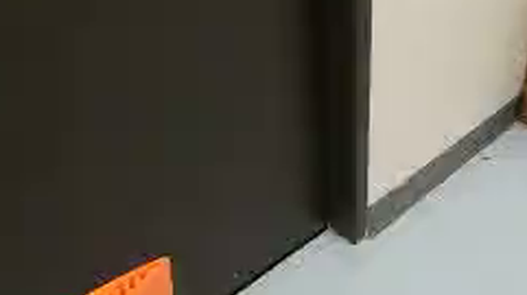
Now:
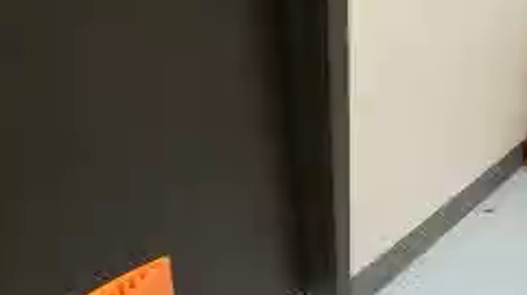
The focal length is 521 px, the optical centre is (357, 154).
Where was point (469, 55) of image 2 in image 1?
[469, 10]
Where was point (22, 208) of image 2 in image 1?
[117, 111]
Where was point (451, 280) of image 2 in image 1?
[455, 213]
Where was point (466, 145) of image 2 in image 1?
[467, 94]
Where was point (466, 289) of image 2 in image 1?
[469, 220]
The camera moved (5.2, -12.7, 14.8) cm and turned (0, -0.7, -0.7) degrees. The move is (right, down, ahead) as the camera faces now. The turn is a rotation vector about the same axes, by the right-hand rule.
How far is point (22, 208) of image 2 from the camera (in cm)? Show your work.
Same point in image 1: (117, 111)
Lens distortion: small
Corrected for the turn = (117, 111) rotated by (0, 0.7, 0.7) degrees = (125, 108)
Disparity in x = 125 - 22 = 103 px
Pixels from centre = 125 - 357 = -232 px
Depth = (focal length × move right - pixels from centre × move ahead) / disparity = (521 × 5.2 - (-232) × 14.8) / 103 = (2709.2 - (-3433.6)) / 103 = 6142.8 / 103 = 59.6 cm
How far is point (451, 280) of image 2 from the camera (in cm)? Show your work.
Same point in image 1: (455, 213)
Lens distortion: small
Corrected for the turn = (455, 213) rotated by (0, 0.7, 0.7) degrees = (461, 214)
Disparity in y = 214 - 280 = -66 px
Pixels from centre = 214 - 154 = 60 px
Depth = (focal length × move down - pixels from centre × move ahead) / disparity = (521 × (-12.7) - 60 × 14.8) / (-66) = (-6616.7 - 888) / (-66) = -7504.7 / (-66) = 113.7 cm
